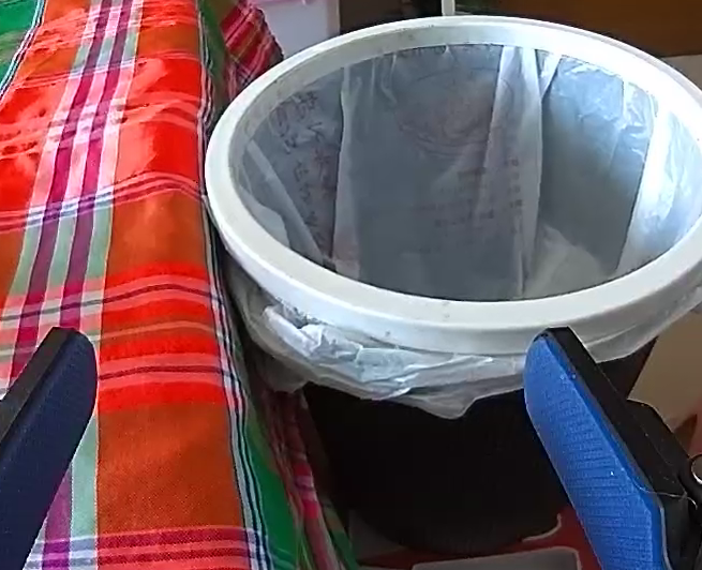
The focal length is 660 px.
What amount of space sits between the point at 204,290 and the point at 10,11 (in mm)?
384

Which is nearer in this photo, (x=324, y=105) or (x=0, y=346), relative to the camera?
(x=0, y=346)

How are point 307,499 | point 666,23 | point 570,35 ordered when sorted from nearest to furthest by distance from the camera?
1. point 307,499
2. point 570,35
3. point 666,23

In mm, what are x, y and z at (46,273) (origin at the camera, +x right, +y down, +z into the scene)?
(-120, -1, 242)

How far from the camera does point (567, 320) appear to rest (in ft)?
0.649

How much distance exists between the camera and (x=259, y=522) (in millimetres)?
177

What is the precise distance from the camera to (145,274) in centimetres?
23.4

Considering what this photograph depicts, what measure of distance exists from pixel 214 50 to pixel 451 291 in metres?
0.227

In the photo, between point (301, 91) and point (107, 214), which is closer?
point (107, 214)

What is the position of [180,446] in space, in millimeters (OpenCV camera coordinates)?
(-49, 48, 186)

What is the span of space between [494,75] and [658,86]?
0.343 ft

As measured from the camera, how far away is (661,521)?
0.070 metres

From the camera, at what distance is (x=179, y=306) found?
8.80 inches

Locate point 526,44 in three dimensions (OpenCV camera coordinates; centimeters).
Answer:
(10.5, -13.7, 35.8)

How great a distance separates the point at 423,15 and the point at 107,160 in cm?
124.8

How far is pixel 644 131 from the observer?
32.1 cm

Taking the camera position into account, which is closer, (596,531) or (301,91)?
(596,531)

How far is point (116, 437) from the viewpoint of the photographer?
0.614 feet

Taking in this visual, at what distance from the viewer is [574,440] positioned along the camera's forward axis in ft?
0.315

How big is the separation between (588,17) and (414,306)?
1248 mm

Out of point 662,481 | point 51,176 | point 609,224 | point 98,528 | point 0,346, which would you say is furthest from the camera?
point 609,224

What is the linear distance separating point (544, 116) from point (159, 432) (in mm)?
292

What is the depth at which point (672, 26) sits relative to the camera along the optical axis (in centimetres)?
124.8
